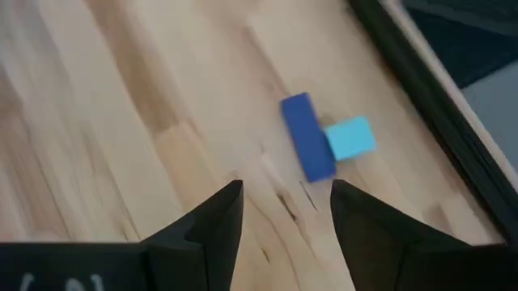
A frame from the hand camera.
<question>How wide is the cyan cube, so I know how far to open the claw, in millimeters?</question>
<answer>approx. 39mm</answer>
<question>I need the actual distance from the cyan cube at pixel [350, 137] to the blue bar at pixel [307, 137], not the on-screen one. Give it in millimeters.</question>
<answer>approx. 36mm</answer>
